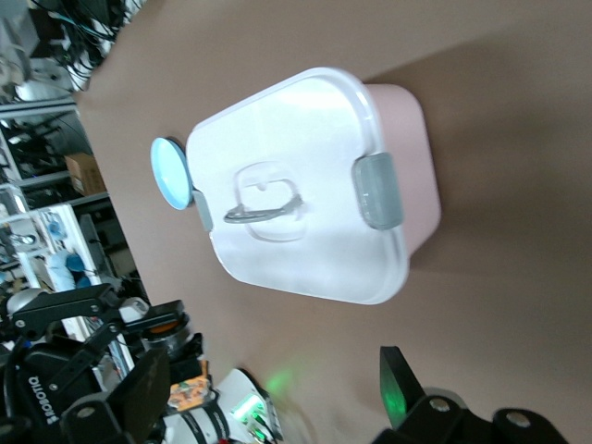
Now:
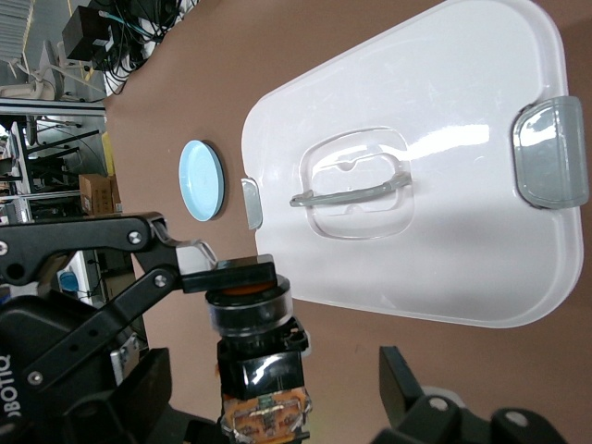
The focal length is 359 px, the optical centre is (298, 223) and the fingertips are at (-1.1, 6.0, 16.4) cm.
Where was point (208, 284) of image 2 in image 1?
[141, 327]
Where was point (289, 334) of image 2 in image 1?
[195, 346]
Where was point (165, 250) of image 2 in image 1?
[113, 310]
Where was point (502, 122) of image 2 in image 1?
[346, 168]
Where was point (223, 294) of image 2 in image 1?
[150, 332]
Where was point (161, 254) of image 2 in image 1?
[111, 313]
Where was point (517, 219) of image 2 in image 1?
[363, 235]
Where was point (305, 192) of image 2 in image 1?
[237, 206]
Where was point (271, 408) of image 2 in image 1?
[187, 388]
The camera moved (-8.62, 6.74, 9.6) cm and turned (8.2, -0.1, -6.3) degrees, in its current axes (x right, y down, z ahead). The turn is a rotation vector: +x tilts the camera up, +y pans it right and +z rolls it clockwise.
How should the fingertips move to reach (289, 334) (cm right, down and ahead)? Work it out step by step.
Same point in image 1: (195, 346)
Lens distortion: small
With the camera's turn undone = (195, 346) rotated by (-8.2, 0.1, 6.3) degrees = (173, 393)
Shift in x = 173 − 289 = -116 px
Pixels from centre = 173 − 298 = -125 px
Depth = (focal length × move right − pixels from centre × move ahead) / shift = (359 × (-8.62) − (-125) × 9.6) / (-116) = (-3094.58 − (-1200)) / (-116) = -1894.58 / (-116) = 16.3 cm
Right of the camera = (x − centre x) × depth / focal length = (289 − 298) × 16.3 / 359 = -0.4 cm
Down from the camera = (y − centre y) × depth / focal length = (334 − 223) × 16.3 / 359 = 5.0 cm
From the fingertips = (right, down, depth) − fingertips = (-0.4, 5.0, 16.3) − (-1.1, 6.0, 16.4) = (0.7, -1.0, -0.1) cm
Between the fingers? yes
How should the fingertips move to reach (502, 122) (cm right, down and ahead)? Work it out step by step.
Same point in image 1: (346, 168)
Lens distortion: small
With the camera's turn undone = (346, 168) rotated by (-8.2, 0.1, 6.3) degrees = (349, 225)
Shift in x = 349 − 502 = -153 px
Pixels from centre = 349 − 298 = 51 px
Depth = (focal length × move right − pixels from centre × move ahead) / shift = (359 × (-8.62) − 51 × 9.6) / (-153) = (-3094.58 − 489.6) / (-153) = -3584.18 / (-153) = 23.4 cm
Right of the camera ≈ 13.5 cm
Down from the camera ≈ -6.7 cm
From the fingertips = (right, down, depth) − fingertips = (13.5, -6.7, 23.4) − (-1.1, 6.0, 16.4) = (14.6, -12.7, 7.0) cm
Between the fingers? no
